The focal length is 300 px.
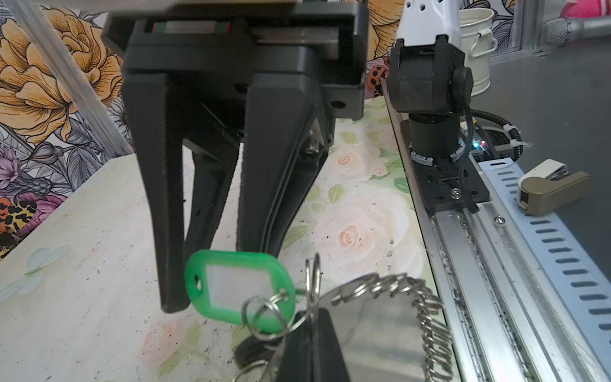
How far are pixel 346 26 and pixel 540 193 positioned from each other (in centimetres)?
29.7

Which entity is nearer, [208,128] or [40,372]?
[208,128]

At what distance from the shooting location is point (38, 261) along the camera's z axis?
1.772 feet

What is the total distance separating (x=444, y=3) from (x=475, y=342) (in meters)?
0.310

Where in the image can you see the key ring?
(437, 347)

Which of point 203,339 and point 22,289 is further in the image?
point 22,289

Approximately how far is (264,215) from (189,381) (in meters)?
0.265

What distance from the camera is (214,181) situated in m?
0.151

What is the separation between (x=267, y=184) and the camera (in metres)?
0.105

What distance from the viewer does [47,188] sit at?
70.7cm

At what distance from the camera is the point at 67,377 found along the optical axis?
348 mm

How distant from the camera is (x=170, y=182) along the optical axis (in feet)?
0.379

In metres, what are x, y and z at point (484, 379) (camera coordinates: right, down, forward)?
(0.134, 0.130, 0.237)

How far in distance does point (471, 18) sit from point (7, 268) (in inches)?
35.35

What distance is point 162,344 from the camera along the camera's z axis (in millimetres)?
342

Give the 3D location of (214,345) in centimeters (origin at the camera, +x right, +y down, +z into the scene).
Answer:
(-9.0, 14.1, 32.1)

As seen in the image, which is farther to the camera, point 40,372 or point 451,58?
point 40,372

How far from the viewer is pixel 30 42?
69.2cm
